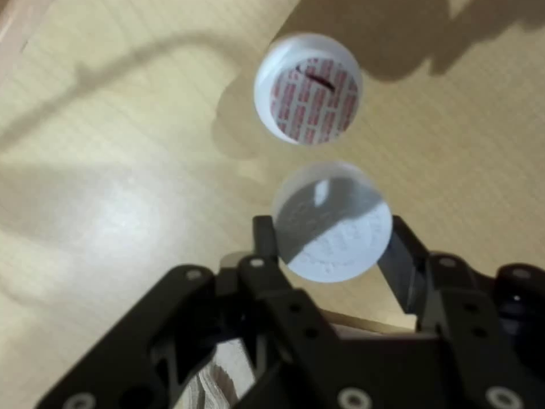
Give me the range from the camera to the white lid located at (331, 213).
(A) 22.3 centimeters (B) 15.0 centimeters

(B)

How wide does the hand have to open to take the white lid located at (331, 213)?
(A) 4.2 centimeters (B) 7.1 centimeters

(A)

